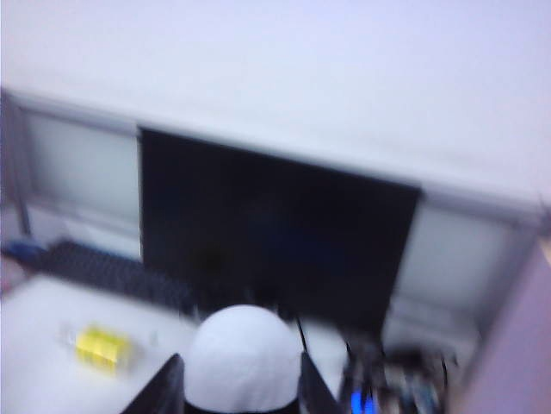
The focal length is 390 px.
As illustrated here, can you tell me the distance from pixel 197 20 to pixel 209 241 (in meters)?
0.44

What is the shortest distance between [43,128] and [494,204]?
1021mm

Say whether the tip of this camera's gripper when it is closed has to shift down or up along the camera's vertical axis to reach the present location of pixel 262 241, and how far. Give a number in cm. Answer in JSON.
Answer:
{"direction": "down", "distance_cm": 3.2}

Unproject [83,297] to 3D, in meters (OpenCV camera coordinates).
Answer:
(-0.442, 0.205, 0.882)

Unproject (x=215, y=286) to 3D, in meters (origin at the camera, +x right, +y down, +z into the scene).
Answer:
(-0.138, 0.173, 0.836)

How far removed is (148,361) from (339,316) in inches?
14.71

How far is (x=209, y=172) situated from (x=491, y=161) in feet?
1.68

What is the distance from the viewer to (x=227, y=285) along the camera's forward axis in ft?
2.70

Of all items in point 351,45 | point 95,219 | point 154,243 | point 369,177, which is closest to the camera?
point 369,177

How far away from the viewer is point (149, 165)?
2.546ft

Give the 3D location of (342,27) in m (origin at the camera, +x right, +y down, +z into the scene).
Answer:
(0.110, -0.317, 0.700)

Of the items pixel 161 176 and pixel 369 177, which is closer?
pixel 369 177

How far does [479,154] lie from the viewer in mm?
708

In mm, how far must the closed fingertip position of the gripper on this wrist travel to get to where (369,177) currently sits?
563

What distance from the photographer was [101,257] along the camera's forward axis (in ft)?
3.23

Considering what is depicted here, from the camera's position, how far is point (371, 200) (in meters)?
0.64

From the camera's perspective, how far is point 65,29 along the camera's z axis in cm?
86.7

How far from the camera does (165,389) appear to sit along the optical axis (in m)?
0.08

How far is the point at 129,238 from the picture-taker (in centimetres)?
99.5

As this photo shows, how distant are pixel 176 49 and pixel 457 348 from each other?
0.84 meters

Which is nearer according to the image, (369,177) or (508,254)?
(369,177)

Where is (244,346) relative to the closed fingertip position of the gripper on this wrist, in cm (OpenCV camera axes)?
(0.0, -0.3, 0.1)

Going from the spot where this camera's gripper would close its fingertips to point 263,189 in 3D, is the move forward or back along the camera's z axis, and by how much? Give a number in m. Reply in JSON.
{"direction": "forward", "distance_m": 0.610}

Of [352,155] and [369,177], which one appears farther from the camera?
[352,155]

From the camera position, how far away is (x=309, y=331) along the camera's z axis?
2.853 ft

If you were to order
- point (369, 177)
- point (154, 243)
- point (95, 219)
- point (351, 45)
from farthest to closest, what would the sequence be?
point (95, 219) > point (154, 243) > point (351, 45) > point (369, 177)

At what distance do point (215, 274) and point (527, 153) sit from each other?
62.8 centimetres
